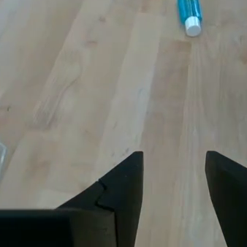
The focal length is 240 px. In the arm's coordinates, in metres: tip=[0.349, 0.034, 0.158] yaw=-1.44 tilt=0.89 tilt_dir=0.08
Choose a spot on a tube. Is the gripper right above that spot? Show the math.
Tube: at (189, 10)
Going straight down, the gripper lands at: (151, 214)
Gap right in the picture: about 0.056 m
Gap up in the picture: about 0.296 m
Picture right, in the arm's axes = (cos(yaw), sin(yaw)) = (cos(-1.44), sin(-1.44)) = (0.130, -0.991)
Picture up, in the arm's axes = (-sin(yaw), cos(yaw)) = (0.991, 0.130)
Move = gap right * picture right + gap up * picture up = 0.056 * (0.130, -0.991) + 0.296 * (0.991, 0.130) = (0.301, -0.017) m
Target = tip + move = (0.349, 0.034) + (0.301, -0.017) = (0.650, 0.017) m
Distance to move = sqrt(0.301^2 + (-0.017)^2) = 0.301 m
Lined up (within 0.02 m)? 0.301 >= 0.02, so no
